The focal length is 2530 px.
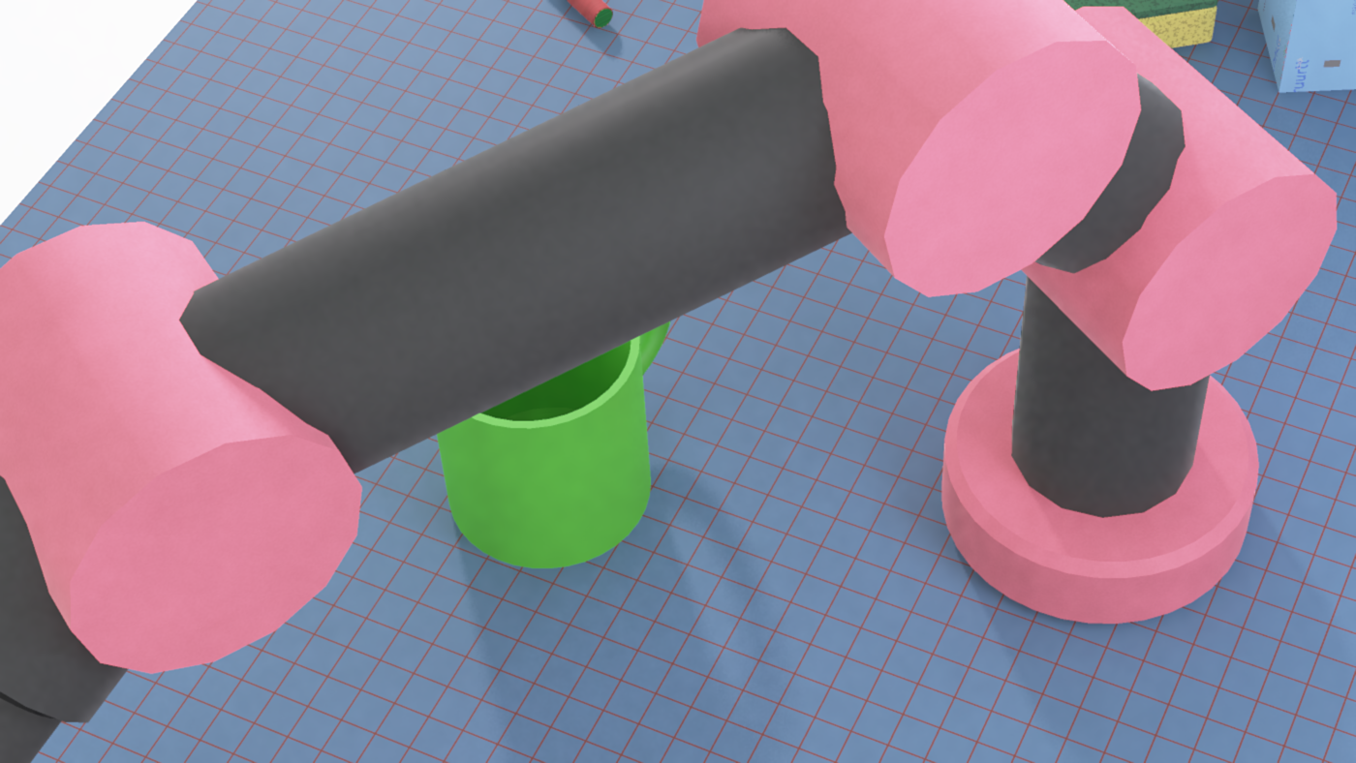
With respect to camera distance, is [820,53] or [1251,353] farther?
[1251,353]

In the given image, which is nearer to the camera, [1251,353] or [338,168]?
[1251,353]

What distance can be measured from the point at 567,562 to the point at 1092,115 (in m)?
0.313

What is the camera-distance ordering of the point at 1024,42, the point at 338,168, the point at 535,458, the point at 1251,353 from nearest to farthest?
the point at 1024,42 < the point at 535,458 < the point at 1251,353 < the point at 338,168

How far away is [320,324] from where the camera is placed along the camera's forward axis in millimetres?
656

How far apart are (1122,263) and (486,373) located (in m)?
0.202

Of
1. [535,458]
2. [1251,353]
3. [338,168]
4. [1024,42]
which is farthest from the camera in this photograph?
[338,168]

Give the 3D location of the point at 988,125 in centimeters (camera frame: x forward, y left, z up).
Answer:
(64.5, -7.9, 6.5)

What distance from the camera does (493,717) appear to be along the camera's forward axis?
2.852ft

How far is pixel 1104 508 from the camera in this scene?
2.842 ft

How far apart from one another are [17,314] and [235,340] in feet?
0.200

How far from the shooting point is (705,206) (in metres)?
0.659

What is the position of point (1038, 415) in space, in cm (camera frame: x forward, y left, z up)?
(85.0, -12.1, -1.2)

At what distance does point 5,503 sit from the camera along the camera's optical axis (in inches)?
25.95

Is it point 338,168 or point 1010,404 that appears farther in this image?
point 338,168

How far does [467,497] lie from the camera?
894mm

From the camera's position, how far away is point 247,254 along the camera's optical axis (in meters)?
1.015

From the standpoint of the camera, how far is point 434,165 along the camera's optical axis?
104.3 centimetres

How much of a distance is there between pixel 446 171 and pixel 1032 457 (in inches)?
10.89

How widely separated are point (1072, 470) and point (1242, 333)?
0.289ft

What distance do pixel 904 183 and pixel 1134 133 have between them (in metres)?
0.114

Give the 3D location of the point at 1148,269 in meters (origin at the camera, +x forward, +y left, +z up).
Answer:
(0.742, -0.138, 0.033)

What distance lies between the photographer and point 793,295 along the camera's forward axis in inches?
38.93
